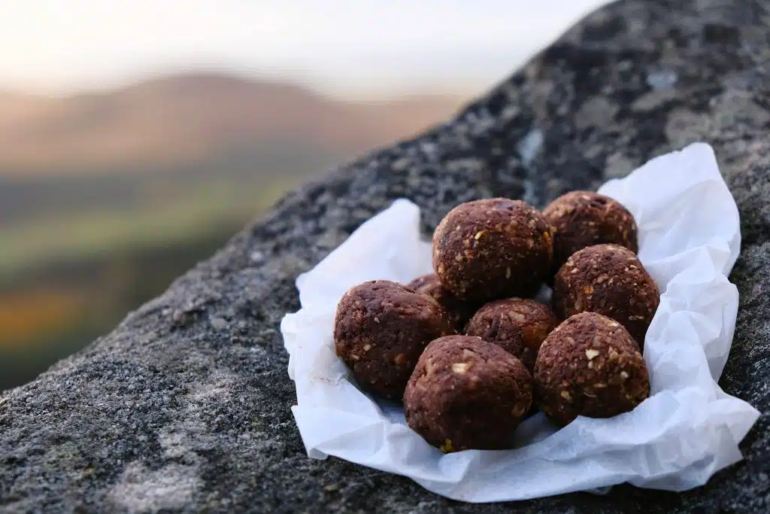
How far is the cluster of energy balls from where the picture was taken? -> ~336 millimeters
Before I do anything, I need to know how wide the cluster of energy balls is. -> ~91 millimeters
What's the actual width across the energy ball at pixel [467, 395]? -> ~34 millimeters
